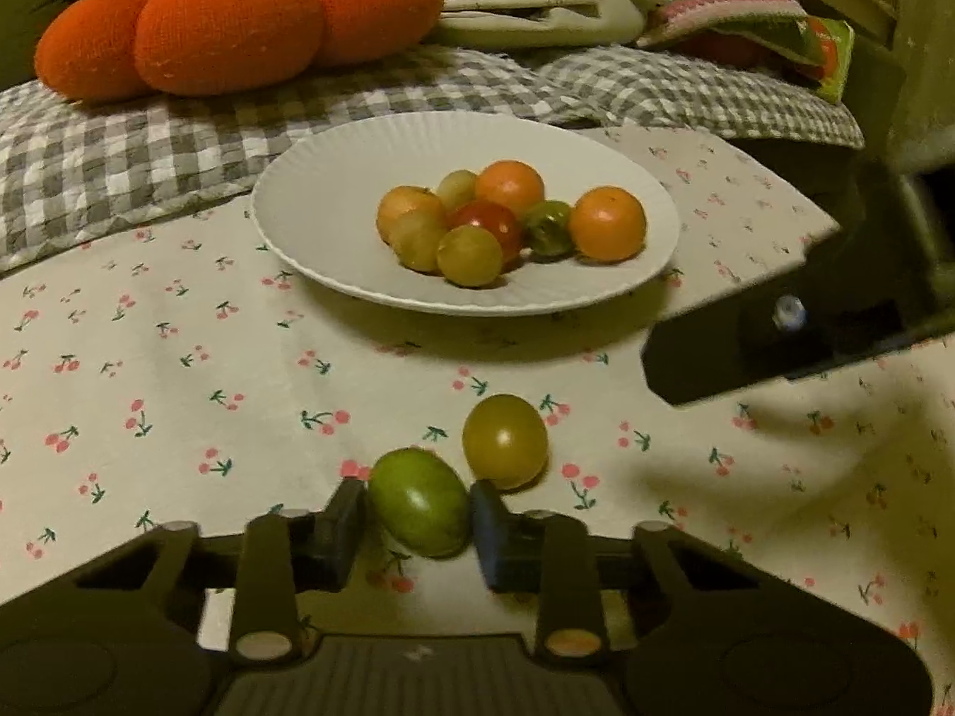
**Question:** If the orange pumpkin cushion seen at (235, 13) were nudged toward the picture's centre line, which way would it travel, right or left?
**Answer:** right

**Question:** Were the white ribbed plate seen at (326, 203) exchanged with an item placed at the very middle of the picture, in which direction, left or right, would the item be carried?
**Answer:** left

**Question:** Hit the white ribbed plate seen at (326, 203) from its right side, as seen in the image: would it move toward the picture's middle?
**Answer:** no

